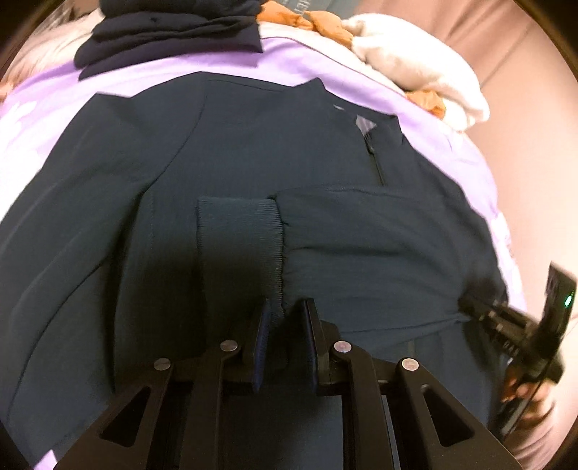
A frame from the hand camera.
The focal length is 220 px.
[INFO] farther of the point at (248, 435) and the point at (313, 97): point at (313, 97)
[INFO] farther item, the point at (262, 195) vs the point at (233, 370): point at (262, 195)
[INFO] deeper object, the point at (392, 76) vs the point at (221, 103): point at (392, 76)
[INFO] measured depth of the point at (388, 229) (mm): 156
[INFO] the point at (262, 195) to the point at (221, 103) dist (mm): 112
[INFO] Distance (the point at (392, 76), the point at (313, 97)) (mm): 353
